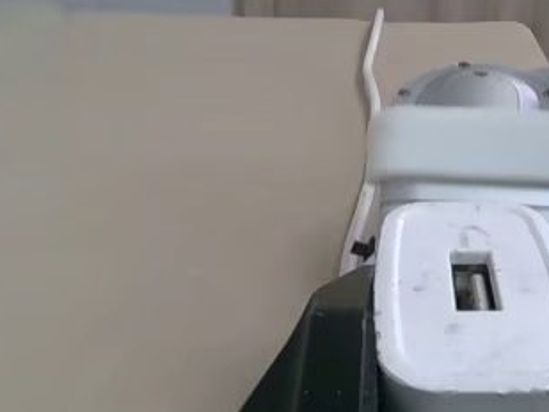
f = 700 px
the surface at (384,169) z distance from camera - 120 mm
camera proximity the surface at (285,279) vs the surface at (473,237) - the surface at (473,237)
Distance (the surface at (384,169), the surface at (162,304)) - 217 mm
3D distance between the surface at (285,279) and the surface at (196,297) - 41 mm
